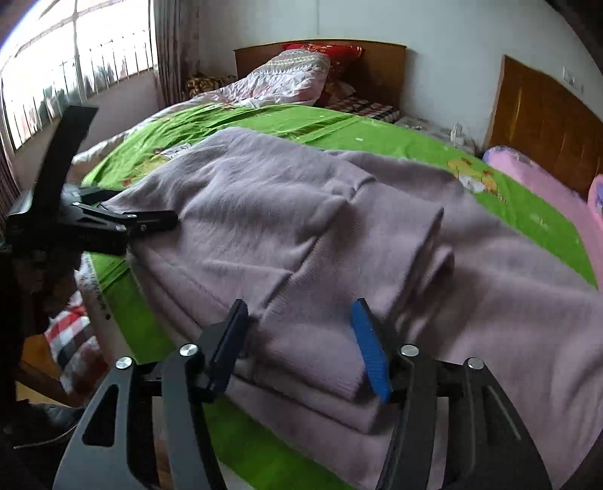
Please verify whether the lens is less than 20 cm from the point at (x=306, y=140).

no

Compared with the point at (x=252, y=231), is the point at (x=281, y=147) farther from the camera?

yes

What's the depth of the point at (x=282, y=425) in this frame (centimeters)? Just the number.

9.1

What's the length of the vector from the point at (x=429, y=183) to the point at (x=281, y=147) (centimeters)? Just the number.

15.6

Can you see whether the point at (x=129, y=122) or the point at (x=299, y=124) is farther from the camera?

point at (x=129, y=122)

